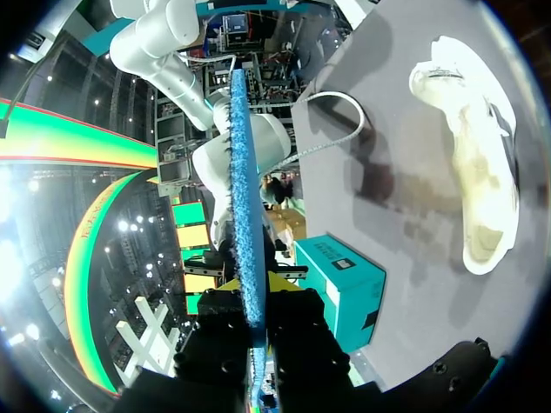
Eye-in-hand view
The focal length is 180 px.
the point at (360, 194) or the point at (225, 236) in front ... point at (225, 236)
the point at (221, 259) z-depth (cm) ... 18
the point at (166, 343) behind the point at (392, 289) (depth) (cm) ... 348
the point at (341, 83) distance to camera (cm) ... 41
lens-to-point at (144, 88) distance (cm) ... 386
